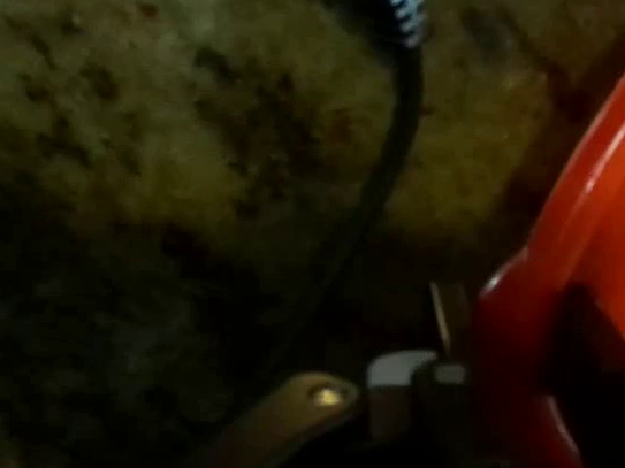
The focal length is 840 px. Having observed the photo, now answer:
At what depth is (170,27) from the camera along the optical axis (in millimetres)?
167

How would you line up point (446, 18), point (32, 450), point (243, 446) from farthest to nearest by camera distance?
point (32, 450) → point (446, 18) → point (243, 446)

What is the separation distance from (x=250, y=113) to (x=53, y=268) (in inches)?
2.11

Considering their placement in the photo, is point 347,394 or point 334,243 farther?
point 334,243

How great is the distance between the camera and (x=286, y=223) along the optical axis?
18.5 cm

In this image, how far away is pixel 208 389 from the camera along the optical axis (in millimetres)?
197

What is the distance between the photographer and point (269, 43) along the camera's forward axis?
0.171 meters

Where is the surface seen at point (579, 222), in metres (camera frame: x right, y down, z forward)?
(0.048, -0.002, 0.150)

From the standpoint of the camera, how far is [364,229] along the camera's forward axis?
18.7 centimetres

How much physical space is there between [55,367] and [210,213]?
5.0 centimetres

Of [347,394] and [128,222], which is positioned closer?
[347,394]

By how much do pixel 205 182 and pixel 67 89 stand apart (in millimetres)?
33

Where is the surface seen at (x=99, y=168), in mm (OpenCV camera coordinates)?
(-44, -13, 176)

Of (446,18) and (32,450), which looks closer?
(446,18)

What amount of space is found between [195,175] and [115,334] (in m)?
0.041

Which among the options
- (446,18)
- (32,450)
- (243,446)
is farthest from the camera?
(32,450)

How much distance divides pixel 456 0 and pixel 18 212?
0.100m

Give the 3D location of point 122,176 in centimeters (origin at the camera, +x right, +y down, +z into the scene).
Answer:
(-3.9, -1.2, 17.7)

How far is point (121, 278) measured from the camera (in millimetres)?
185

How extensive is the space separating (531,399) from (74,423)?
0.339 feet

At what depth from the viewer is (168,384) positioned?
0.195 metres

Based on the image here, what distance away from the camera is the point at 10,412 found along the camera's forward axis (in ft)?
0.633

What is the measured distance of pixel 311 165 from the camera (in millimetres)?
180
